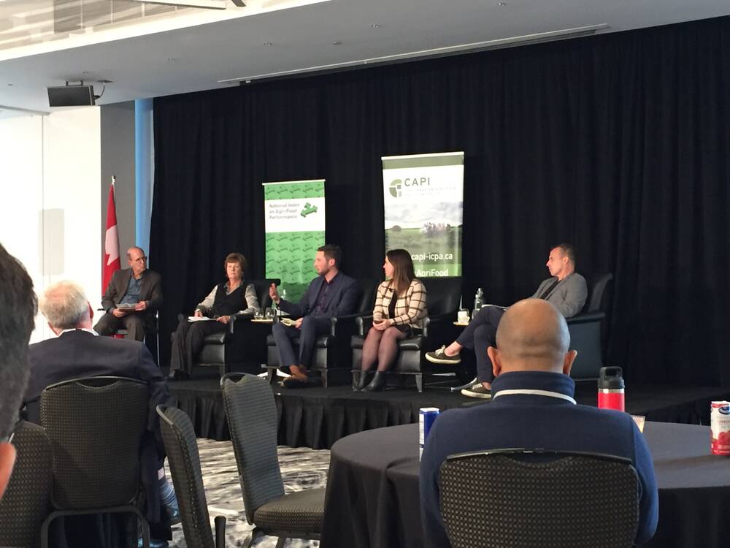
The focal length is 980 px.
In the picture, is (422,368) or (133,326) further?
(133,326)

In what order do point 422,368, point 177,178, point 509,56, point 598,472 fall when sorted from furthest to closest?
1. point 177,178
2. point 509,56
3. point 422,368
4. point 598,472

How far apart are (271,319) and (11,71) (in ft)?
10.7

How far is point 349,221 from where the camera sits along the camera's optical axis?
30.1 ft

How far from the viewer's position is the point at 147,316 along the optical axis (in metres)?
8.77

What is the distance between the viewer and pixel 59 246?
33.9 ft

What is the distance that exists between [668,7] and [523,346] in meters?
5.31

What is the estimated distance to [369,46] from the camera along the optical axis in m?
7.81

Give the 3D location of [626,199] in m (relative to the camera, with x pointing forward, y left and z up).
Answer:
(7.59, -2.03, 0.57)

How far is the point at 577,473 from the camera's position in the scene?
1.88 metres

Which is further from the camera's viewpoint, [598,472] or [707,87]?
[707,87]

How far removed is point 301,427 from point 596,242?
2.81 meters

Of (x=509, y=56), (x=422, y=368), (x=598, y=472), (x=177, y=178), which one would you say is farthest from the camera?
(x=177, y=178)

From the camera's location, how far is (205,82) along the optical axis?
9234 millimetres

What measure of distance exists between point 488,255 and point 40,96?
475 centimetres

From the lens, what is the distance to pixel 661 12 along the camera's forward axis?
6.81 m

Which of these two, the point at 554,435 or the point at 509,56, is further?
the point at 509,56

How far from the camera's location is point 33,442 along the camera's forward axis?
2.75m

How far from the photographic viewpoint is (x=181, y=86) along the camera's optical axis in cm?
943

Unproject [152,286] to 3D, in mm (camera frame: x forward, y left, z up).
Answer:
(8797, 1908, -108)

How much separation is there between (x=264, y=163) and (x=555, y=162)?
10.2 feet

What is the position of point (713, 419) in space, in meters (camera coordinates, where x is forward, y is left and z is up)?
(2.65, -0.94, -0.39)

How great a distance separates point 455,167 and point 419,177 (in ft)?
1.15
